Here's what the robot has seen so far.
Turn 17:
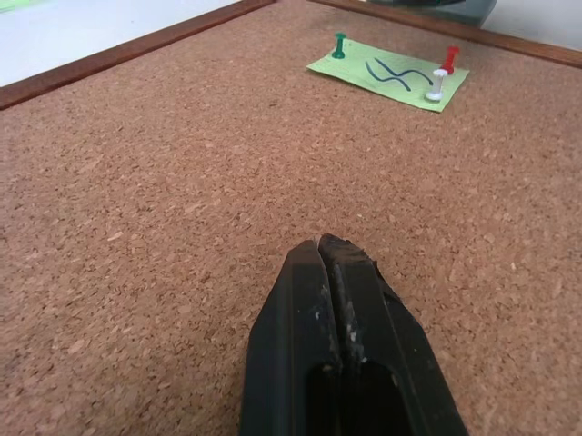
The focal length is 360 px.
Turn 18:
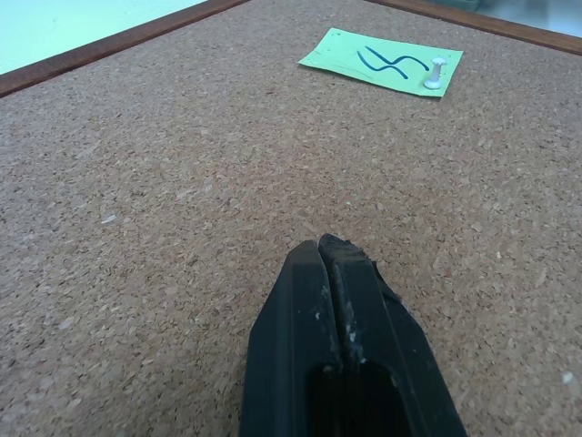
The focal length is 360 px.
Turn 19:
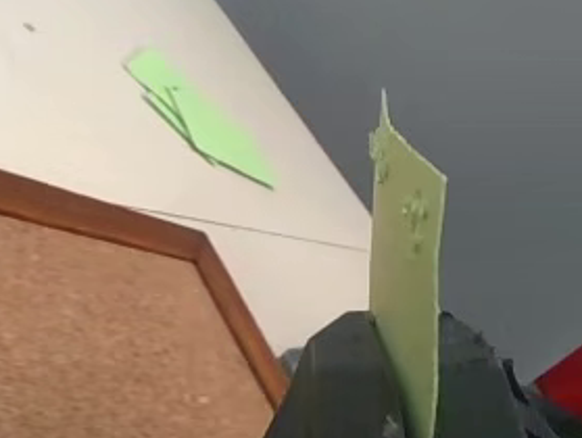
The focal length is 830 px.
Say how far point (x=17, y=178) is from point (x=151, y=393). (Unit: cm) Close to 8.4 cm.
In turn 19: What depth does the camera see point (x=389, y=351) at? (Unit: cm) It's about 7.9 cm away.
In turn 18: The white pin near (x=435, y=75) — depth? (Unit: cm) About 16.8 cm.
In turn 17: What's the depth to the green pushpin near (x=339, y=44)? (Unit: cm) The green pushpin near (x=339, y=44) sits about 19.9 cm away.
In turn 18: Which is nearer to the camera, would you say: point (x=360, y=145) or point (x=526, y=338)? Going with point (x=526, y=338).
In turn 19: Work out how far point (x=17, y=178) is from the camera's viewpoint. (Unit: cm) Looks like 26.7 cm.
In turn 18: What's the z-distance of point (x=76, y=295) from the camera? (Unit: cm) That's 9.8 cm.
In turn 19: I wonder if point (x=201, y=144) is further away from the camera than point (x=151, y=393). yes
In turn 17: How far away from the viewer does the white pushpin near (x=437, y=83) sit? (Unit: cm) It's about 16.6 cm away.
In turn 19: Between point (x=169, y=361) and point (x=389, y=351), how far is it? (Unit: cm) It comes to 19.4 cm.
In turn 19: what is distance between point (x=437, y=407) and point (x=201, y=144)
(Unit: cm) approx 40.2 cm
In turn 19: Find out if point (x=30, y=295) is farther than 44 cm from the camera no
